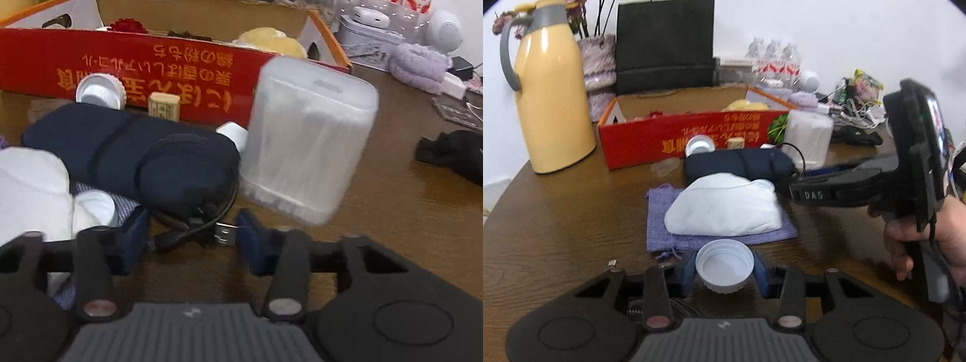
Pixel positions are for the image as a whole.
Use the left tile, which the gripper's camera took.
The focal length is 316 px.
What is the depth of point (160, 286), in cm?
13.9
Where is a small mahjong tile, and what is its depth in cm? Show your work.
Pixel: (164, 106)
Edges: (147, 103), (180, 108)
Size in the image = √((180 - 147)² + (108 - 103)²) = 33 px
Real size ≈ 2.4 cm
Distance = focal length · real size / size in the image = 316 · 2.4 / 33 = 23.0 cm
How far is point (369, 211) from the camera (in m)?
0.186
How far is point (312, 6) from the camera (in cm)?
43.1
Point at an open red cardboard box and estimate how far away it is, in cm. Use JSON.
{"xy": [119, 68], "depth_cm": 24.2}
